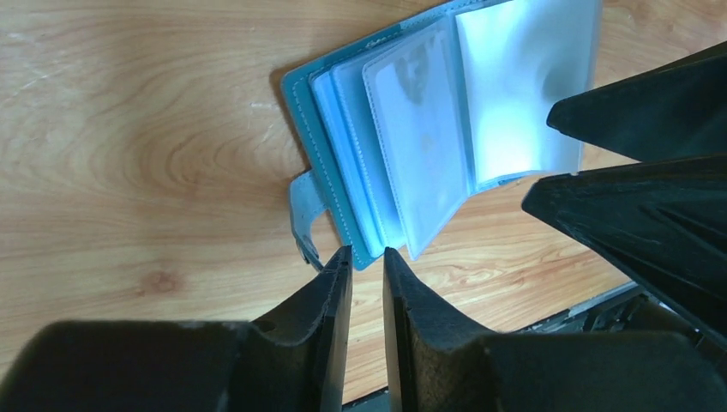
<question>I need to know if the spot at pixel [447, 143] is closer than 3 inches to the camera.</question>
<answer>nope</answer>
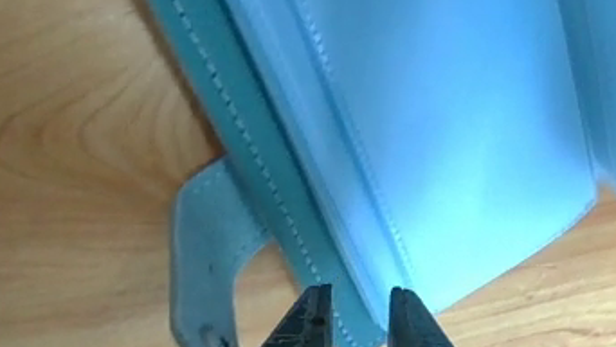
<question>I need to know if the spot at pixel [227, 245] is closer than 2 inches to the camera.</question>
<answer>nope</answer>
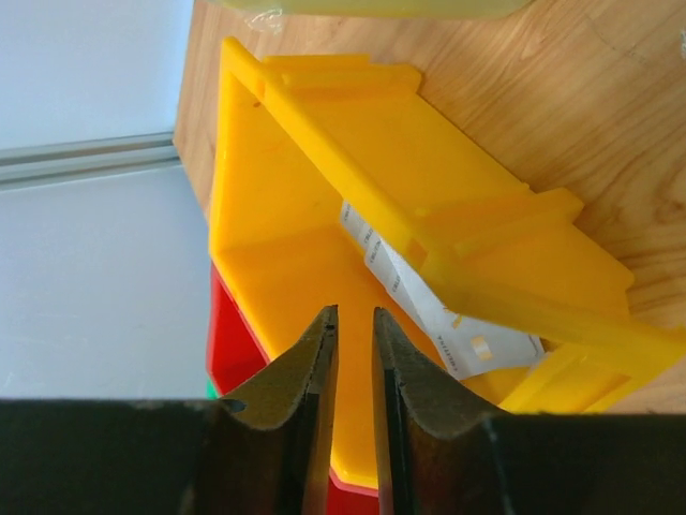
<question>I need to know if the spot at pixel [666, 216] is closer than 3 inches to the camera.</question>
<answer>nope</answer>
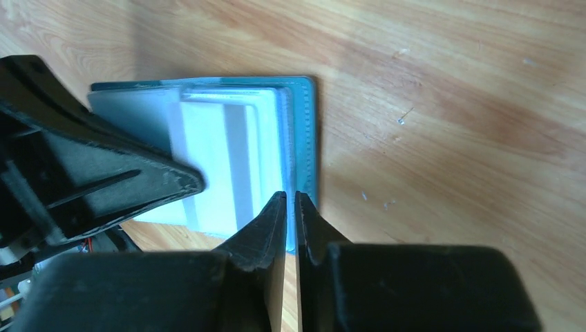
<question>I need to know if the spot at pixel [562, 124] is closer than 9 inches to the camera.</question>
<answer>yep</answer>
